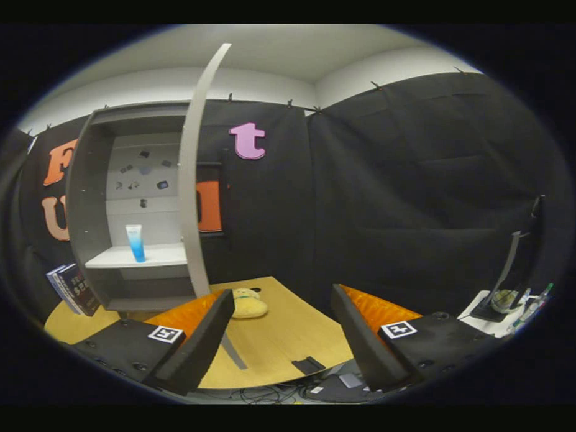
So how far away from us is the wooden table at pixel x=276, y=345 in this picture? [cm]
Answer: Depth: 48.4 centimetres.
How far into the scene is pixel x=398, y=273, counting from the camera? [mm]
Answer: It's 890 millimetres away.
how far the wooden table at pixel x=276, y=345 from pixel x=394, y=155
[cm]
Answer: That's roughly 107.4 centimetres.
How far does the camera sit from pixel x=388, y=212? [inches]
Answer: Somewhere near 37.4 inches.
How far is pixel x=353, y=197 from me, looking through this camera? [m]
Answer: Maybe 1.105 metres.
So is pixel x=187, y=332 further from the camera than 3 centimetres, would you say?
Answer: yes
